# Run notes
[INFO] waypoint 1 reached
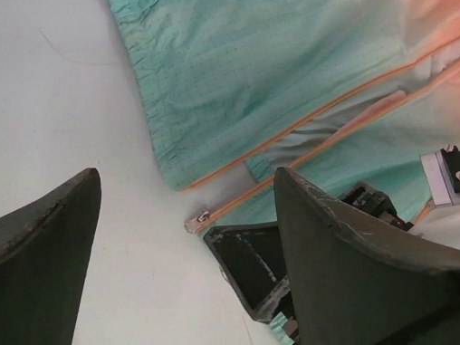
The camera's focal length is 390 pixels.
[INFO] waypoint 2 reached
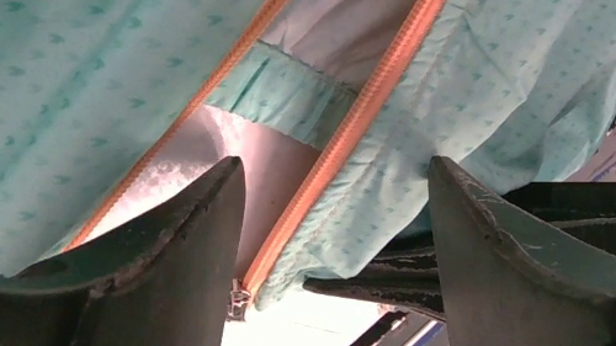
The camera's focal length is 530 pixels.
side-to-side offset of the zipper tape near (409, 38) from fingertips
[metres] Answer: 0.020 m right.
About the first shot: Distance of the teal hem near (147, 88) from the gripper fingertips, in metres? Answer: 0.210 m.
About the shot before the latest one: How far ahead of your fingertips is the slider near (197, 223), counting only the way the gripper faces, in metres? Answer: 0.078 m.
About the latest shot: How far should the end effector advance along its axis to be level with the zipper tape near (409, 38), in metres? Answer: 0.024 m.
